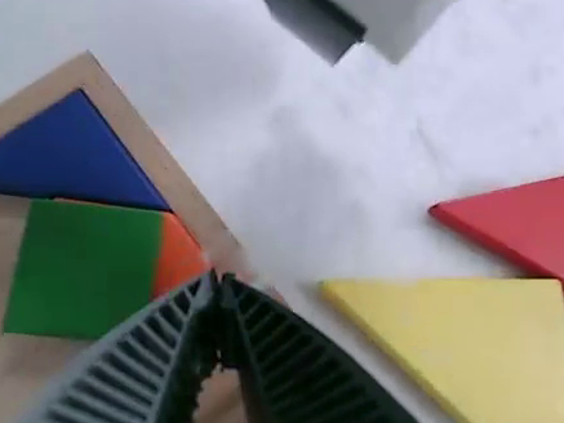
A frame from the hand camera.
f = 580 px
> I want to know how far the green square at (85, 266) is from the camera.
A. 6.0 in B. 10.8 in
A. 6.0 in
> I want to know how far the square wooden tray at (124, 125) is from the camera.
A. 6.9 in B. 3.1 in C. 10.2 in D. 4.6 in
A. 6.9 in
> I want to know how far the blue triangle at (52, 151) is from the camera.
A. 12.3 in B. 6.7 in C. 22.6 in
B. 6.7 in
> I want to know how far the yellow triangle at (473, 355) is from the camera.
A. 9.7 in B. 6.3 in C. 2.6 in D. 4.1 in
B. 6.3 in
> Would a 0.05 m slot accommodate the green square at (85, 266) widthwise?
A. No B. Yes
B. Yes
